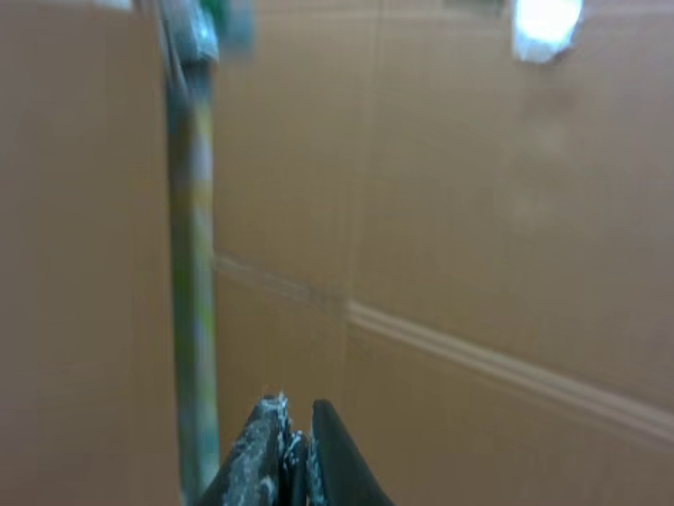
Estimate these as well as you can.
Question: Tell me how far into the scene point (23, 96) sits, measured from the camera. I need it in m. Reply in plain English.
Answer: In this image, the depth of point (23, 96) is roughly 0.37 m.

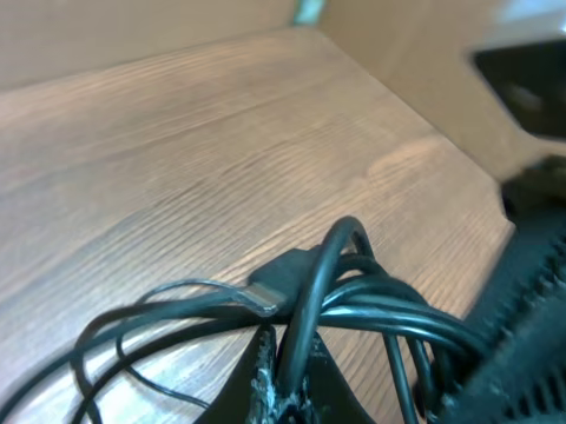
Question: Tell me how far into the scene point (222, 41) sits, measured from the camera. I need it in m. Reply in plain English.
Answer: In this image, the depth of point (222, 41) is roughly 0.73 m.

